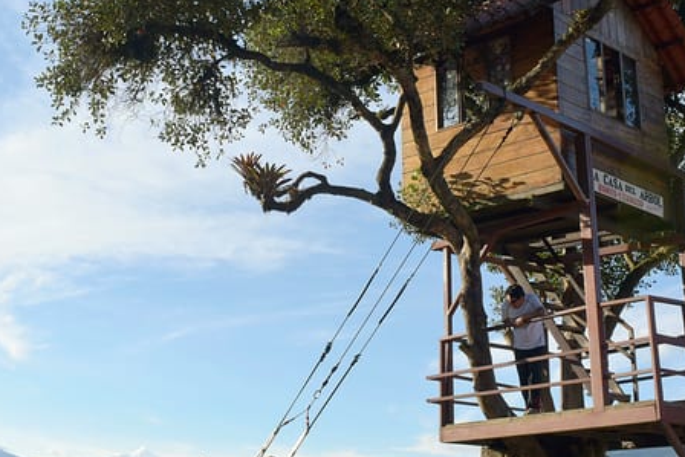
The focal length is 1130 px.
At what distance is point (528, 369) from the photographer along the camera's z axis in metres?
23.7

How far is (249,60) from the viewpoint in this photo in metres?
23.7

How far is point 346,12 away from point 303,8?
6.71 ft

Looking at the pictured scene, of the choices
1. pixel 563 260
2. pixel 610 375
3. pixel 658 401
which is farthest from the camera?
pixel 563 260

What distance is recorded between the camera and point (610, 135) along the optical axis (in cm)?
2444

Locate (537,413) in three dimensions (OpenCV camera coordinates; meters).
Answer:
(3.67, 3.49, 22.20)

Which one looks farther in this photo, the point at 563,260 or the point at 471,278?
the point at 563,260

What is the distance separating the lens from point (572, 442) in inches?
900

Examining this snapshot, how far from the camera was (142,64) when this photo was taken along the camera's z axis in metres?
23.1

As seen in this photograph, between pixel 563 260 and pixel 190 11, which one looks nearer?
pixel 190 11

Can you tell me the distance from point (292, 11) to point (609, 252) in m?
8.98

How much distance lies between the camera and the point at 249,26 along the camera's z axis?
23.3 meters

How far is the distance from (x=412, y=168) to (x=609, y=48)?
202 inches

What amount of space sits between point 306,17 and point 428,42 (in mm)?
3033

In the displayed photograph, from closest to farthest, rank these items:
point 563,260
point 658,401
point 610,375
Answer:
1. point 658,401
2. point 610,375
3. point 563,260

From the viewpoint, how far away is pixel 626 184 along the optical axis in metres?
24.6

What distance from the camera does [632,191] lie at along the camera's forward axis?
81.1ft

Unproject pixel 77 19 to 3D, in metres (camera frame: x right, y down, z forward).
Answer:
(-5.40, -4.27, 22.44)

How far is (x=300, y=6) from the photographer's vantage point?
23.2m

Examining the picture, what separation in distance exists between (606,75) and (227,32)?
8.50m

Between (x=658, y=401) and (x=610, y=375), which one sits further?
(x=610, y=375)

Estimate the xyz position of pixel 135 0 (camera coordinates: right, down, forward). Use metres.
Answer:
(-4.06, -4.47, 21.67)

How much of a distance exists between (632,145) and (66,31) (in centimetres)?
1241
